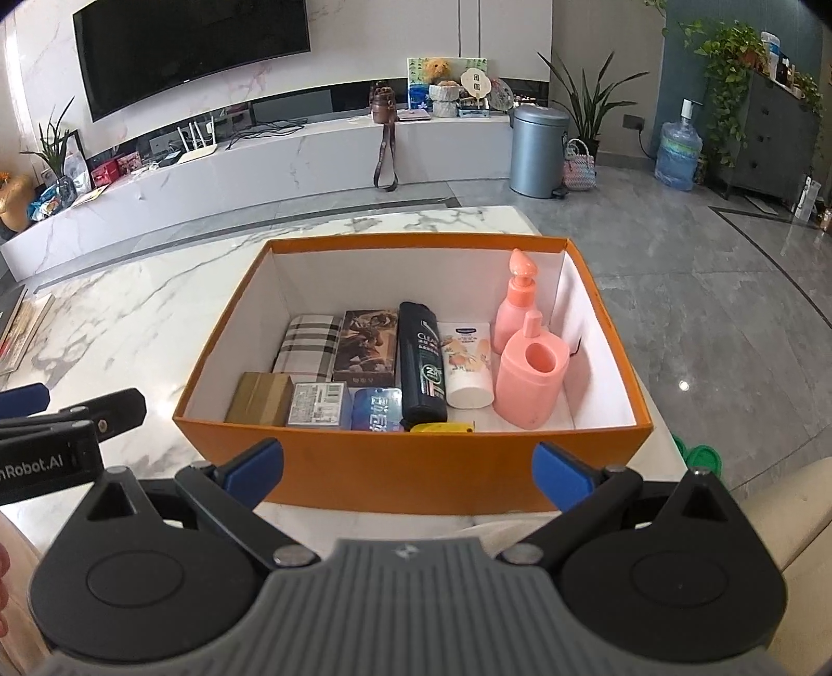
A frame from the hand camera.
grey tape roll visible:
no
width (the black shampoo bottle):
4 cm
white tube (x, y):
(x=468, y=364)
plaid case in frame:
yes
